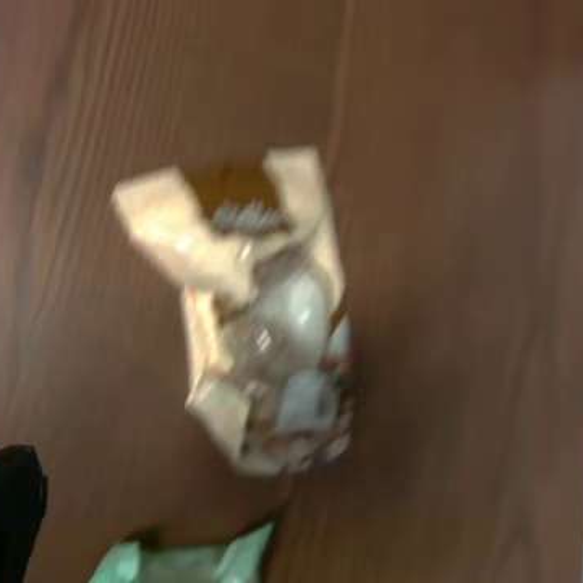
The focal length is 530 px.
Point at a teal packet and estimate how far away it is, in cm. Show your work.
Position in the image: (240, 557)
Opposite edges: (109, 553), (263, 553)
Apparent span = 263 - 109 = 154 px
True span ≈ 9.4 cm
Distance from the camera = focal length · true span / apparent span = 530 · 9.4 / 154 = 32.4 cm
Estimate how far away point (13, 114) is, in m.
0.32
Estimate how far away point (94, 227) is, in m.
0.33
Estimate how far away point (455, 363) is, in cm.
45.4
